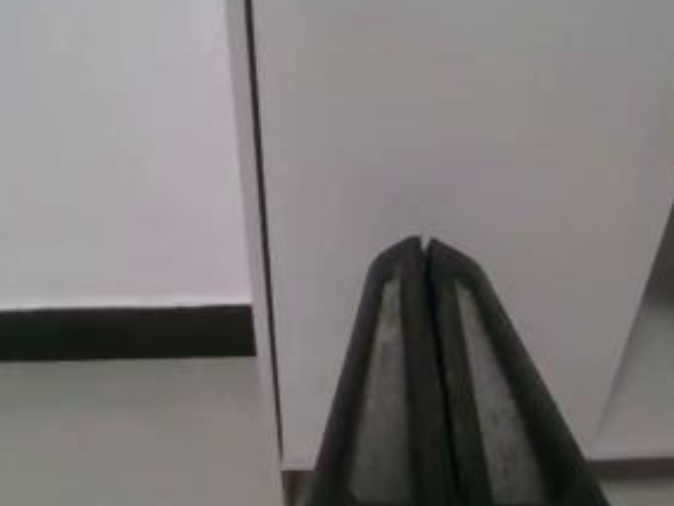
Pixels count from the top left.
Okay, pixel (285, 295) versus pixel (637, 51): which one's closer to the camera? pixel (637, 51)
Which is nearer to the camera, would you say: pixel (665, 131) or pixel (39, 174)? pixel (665, 131)
So which is further, pixel (554, 55) or pixel (651, 407)? pixel (651, 407)
